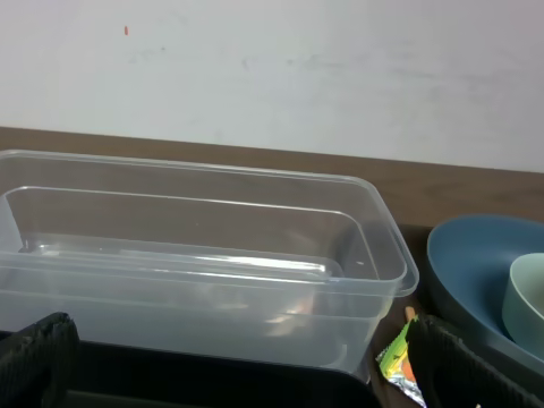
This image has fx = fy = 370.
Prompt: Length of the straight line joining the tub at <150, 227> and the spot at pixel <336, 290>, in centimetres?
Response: About 20.5 centimetres apart.

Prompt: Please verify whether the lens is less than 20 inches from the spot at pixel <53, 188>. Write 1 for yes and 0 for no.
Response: 1

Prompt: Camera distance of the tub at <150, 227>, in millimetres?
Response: 343 millimetres, roughly.

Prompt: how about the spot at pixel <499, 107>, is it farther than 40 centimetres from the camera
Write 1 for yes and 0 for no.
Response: 1

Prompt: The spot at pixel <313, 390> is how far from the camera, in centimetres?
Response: I'd say 22.8 centimetres.

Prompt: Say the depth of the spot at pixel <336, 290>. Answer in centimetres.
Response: Estimated at 20.7 centimetres.

